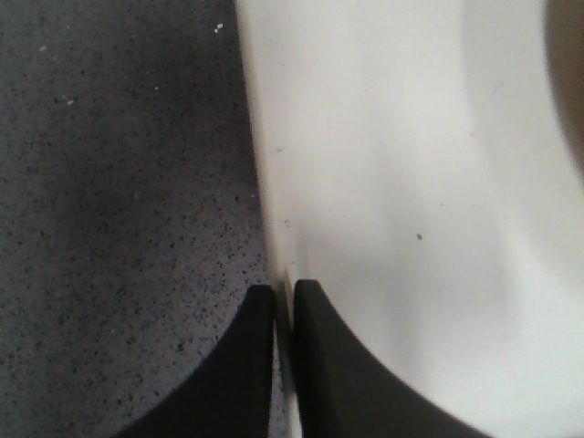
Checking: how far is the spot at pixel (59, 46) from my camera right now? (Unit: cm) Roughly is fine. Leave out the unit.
28
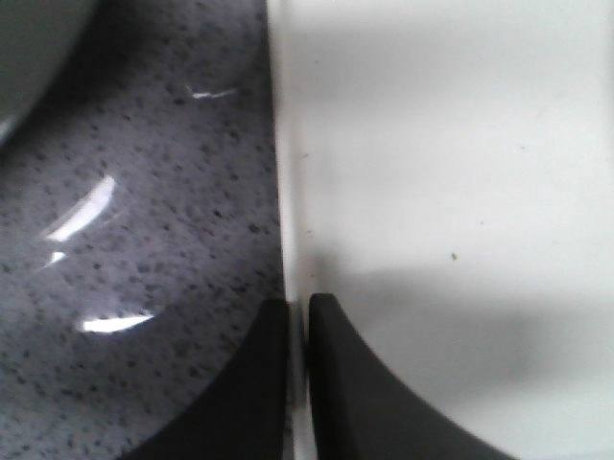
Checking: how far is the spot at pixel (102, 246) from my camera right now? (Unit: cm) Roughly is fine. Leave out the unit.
13
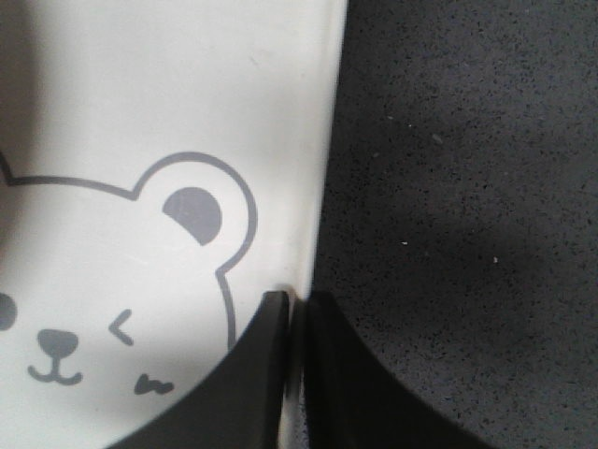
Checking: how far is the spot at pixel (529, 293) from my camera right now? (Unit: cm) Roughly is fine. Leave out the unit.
26
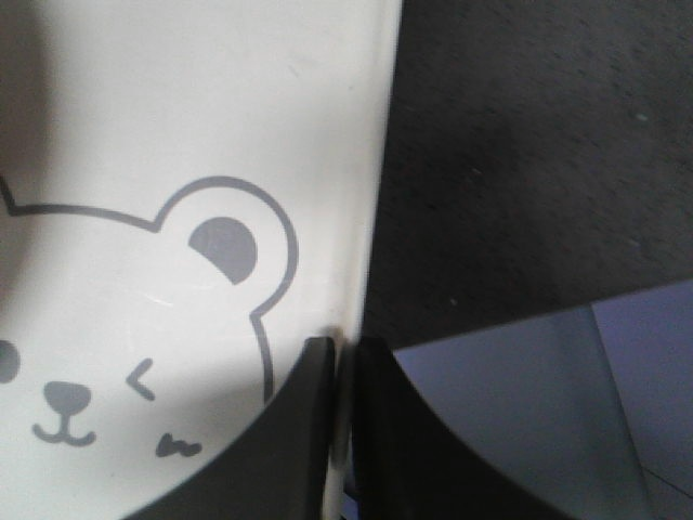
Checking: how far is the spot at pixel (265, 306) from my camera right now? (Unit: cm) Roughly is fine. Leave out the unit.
14
